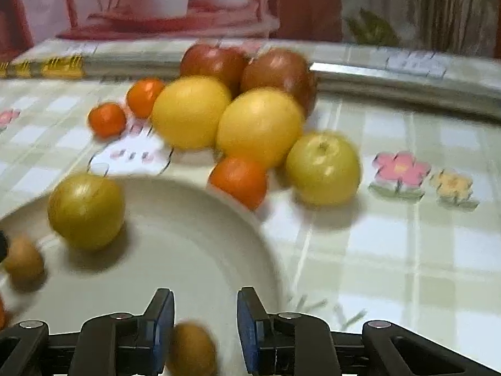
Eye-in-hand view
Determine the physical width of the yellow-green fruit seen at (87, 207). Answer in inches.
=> 1.8
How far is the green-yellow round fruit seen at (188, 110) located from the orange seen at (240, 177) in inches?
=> 3.0
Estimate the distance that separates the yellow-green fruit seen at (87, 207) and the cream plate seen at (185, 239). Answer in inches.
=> 2.4
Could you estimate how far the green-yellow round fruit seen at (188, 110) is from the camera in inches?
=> 11.6
